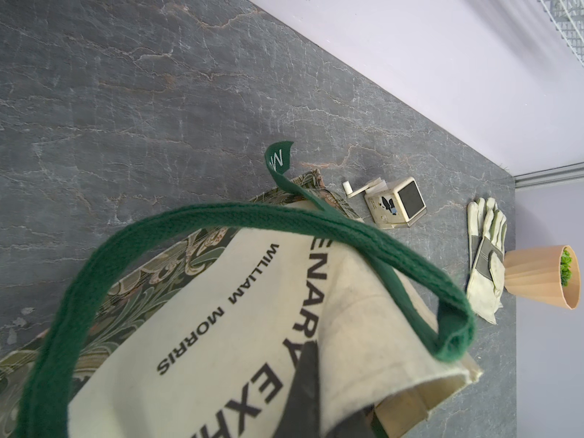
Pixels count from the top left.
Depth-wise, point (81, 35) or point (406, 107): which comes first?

Point (81, 35) is closer to the camera.

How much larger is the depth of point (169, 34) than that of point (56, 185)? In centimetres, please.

Approximately 5.0 centimetres.

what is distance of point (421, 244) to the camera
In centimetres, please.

About 47.2 centimetres.

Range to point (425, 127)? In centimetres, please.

I'd say 50.3 centimetres.

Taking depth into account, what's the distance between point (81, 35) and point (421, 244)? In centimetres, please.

~56.3 centimetres

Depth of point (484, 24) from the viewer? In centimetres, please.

The depth is 32.3 centimetres.

